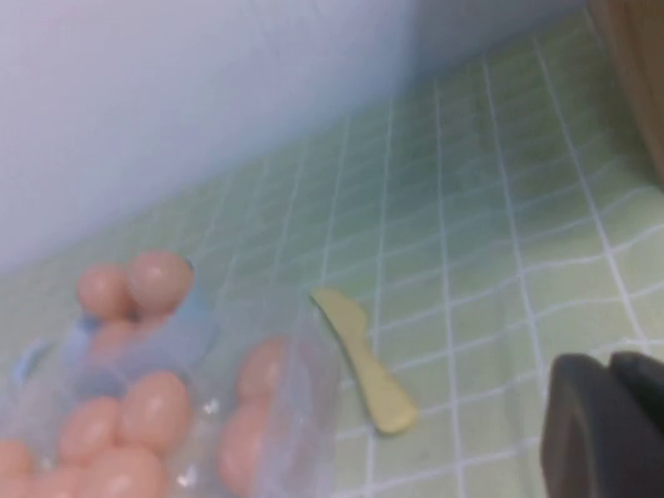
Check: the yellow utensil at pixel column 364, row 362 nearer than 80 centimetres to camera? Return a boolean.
true

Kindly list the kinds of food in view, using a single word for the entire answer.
Eggs

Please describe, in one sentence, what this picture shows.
The picture shows a blurry view of a table with a checked cloth, on which there are several brown eggs, some of them in a clear plastic container, and a small utensil, with part of a dark gripper at the lower right.

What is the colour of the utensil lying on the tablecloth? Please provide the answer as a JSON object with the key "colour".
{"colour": "yellow"}

